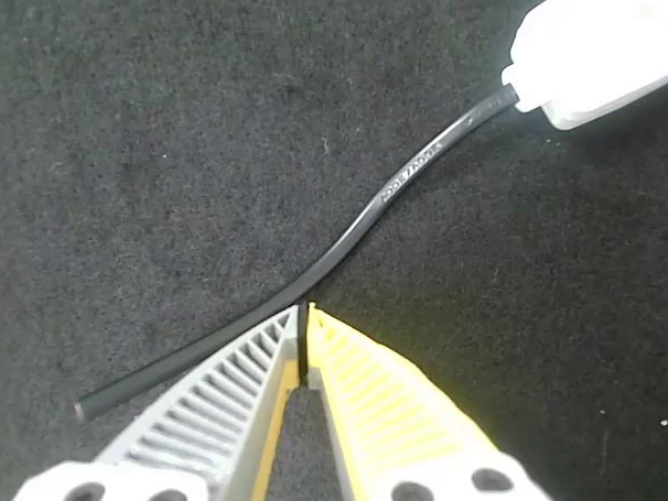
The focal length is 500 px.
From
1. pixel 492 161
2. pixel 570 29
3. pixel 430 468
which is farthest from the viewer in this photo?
pixel 492 161

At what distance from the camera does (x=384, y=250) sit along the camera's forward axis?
13.5 cm

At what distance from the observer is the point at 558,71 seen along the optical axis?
4.55 inches

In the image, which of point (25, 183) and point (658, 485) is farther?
point (25, 183)

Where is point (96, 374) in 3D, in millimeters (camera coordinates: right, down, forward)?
(-66, 35, 140)

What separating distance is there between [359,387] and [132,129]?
99 mm

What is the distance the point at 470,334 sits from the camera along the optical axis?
13.1 centimetres

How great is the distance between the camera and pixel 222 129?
14.1cm

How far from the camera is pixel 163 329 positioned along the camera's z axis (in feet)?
0.456

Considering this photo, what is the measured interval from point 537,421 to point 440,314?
0.117ft

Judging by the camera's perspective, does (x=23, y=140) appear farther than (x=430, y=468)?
Yes

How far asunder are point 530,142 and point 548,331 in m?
0.050

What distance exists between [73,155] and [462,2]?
11.8cm

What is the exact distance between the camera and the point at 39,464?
5.51 inches

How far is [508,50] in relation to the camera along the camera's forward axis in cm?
13.5

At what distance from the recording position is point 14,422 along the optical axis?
5.57 inches

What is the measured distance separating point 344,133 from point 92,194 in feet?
0.244

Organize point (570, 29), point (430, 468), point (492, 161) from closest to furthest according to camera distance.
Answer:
1. point (430, 468)
2. point (570, 29)
3. point (492, 161)

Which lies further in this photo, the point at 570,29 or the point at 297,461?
the point at 297,461

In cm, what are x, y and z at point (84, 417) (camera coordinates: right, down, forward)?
(-6.8, 4.6, 13.7)

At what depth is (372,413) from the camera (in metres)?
0.091

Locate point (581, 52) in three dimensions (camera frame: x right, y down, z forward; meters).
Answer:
(0.056, -0.045, 0.113)

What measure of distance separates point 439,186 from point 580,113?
0.121 ft
